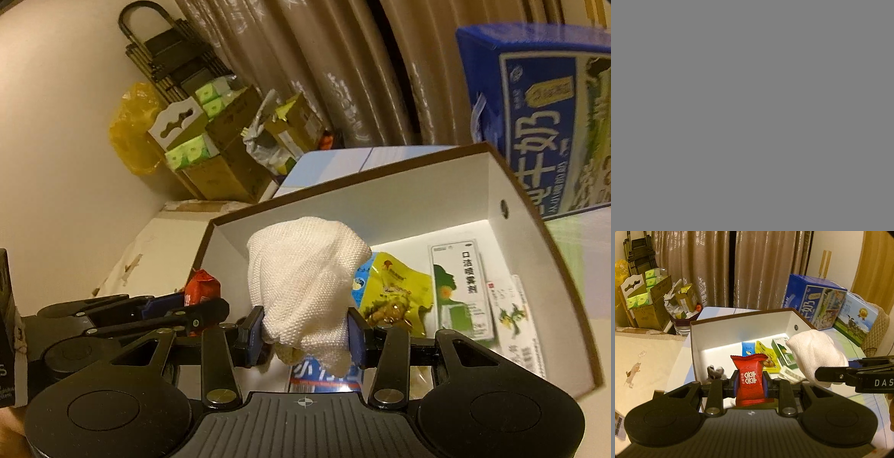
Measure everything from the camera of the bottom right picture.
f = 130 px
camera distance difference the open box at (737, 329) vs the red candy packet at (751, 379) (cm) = 26.6
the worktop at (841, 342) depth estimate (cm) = 51.0
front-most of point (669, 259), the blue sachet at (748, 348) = blue sachet at (748, 348)
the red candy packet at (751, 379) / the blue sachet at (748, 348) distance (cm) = 28.8
